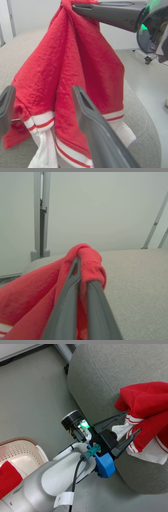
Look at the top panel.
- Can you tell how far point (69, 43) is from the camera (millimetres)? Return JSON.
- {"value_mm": 176}
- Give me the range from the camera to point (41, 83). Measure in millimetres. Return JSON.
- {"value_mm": 165}
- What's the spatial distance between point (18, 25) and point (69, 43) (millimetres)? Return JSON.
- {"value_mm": 1364}
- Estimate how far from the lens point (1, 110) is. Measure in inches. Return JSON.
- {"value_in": 3.0}
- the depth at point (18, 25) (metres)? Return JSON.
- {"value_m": 1.290}
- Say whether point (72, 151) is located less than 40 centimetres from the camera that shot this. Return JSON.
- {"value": true}
